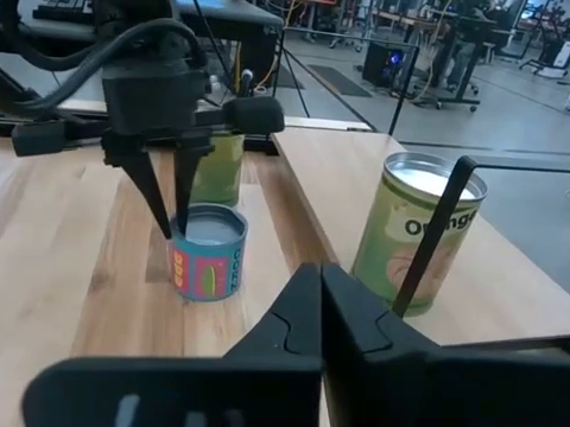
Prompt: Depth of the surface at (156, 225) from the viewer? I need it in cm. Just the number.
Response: 40.1

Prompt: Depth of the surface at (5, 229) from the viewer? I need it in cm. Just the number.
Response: 35.8

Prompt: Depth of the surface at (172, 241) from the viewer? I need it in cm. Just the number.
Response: 31.2

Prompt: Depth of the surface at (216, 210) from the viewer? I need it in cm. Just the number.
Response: 33.4

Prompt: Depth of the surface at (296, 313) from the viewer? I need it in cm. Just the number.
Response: 7.3

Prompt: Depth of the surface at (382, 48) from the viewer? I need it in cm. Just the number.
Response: 433.0

